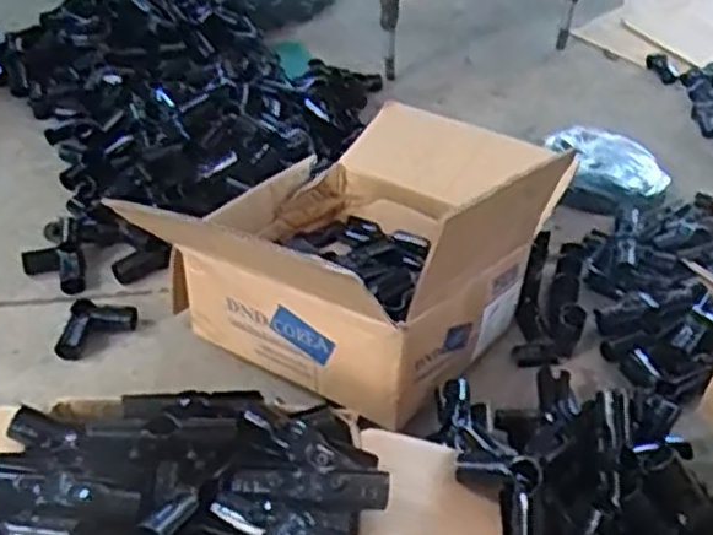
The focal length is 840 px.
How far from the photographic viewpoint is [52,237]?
46.66 inches

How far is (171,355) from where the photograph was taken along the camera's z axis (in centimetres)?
107.6

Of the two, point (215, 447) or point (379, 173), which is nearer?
point (215, 447)

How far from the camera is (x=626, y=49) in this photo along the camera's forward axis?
5.481 ft

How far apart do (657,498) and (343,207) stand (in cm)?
57.2

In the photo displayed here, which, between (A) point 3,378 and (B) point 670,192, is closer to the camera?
(A) point 3,378

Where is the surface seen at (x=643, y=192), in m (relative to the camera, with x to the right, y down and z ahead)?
(0.429, -0.113, 1.257)

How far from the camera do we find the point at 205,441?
74.4 cm

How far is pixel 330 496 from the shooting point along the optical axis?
2.319 ft

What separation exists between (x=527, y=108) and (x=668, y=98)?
0.26 meters

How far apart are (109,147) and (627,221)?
0.78 metres

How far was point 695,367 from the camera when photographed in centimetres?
101.9

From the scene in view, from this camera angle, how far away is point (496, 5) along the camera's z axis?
1616 millimetres

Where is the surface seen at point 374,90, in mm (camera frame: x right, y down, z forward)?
(32, -309, 1471)

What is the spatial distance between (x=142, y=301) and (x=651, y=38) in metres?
1.16

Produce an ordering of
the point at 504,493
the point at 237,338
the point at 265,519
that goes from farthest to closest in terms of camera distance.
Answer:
the point at 237,338 > the point at 504,493 > the point at 265,519

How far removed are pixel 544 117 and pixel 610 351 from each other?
0.61 m

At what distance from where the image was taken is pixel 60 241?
117.0 cm

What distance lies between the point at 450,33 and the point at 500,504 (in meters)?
1.10

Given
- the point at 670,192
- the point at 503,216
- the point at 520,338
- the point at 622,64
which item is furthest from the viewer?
the point at 622,64

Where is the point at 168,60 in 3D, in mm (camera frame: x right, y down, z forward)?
(-350, -385, 1577)

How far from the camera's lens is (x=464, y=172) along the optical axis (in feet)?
3.75

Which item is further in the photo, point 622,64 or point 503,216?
point 622,64
